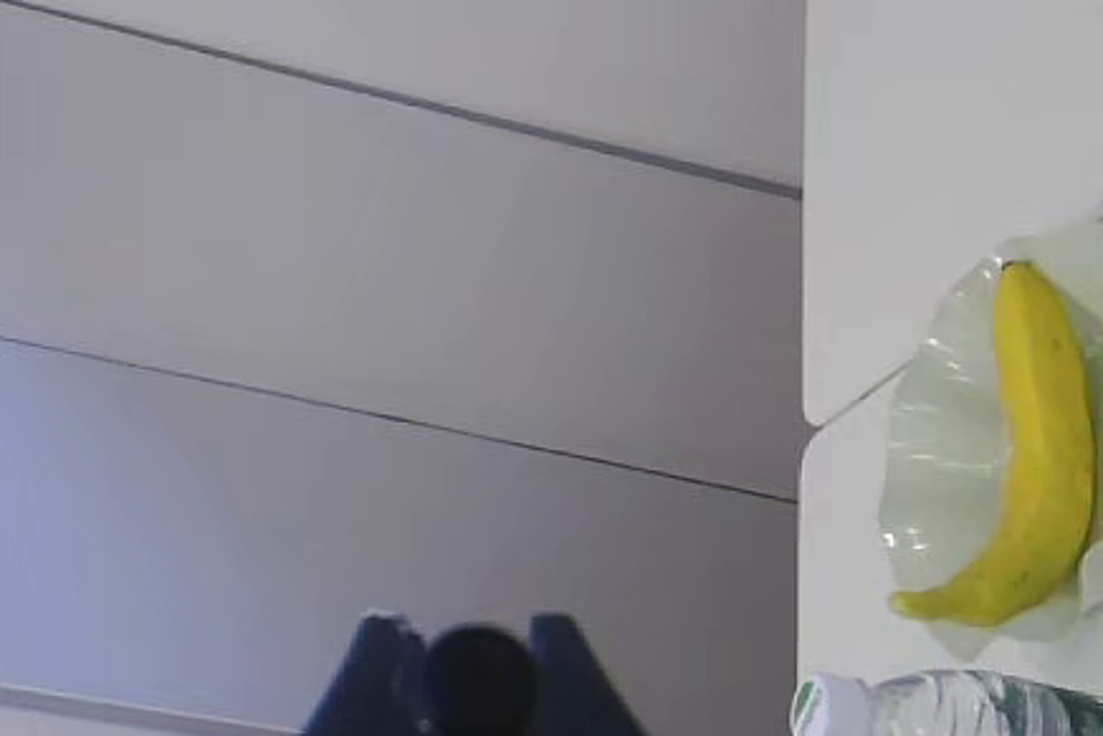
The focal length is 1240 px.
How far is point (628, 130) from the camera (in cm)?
160.1
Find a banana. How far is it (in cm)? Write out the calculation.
Position in the image: (1033, 552)
Endpoints: (970, 624), (1072, 327)
Span in pixels = √((1072 - 970)² + (624 - 327)²) = 314 px
Actual span ≈ 16.1 cm
Distance = focal length × actual span / span in pixels = 1240 × 16.1 / 314 = 63.6 cm
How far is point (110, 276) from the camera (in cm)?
143.9
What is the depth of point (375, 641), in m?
0.109
